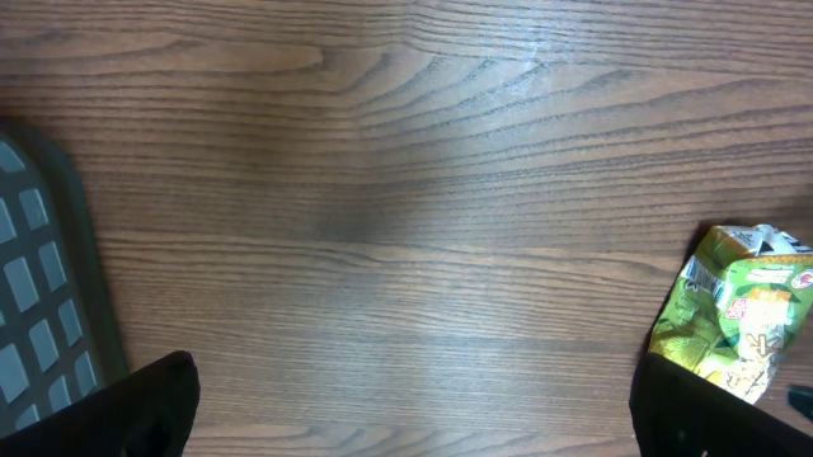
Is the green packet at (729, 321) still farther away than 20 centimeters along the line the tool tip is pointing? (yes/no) No.
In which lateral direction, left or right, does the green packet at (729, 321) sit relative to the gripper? Right.
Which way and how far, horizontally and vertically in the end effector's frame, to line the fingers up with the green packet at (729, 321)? 21.0 centimeters to the right, then 9.9 centimeters down.
